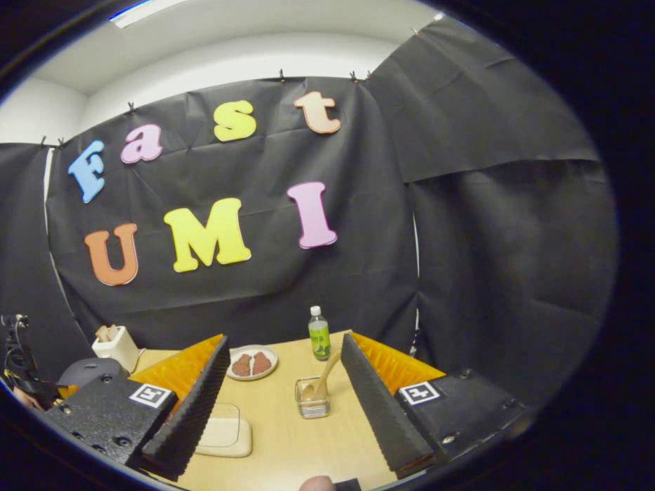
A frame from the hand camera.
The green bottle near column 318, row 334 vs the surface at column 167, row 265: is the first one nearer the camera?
yes

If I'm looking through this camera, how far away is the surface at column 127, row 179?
around 67.7 cm

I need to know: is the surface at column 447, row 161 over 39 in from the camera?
no

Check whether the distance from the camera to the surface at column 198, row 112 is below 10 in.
no

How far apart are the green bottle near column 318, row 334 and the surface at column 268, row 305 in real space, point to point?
around 36.6 cm

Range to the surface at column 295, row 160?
around 94.0 cm

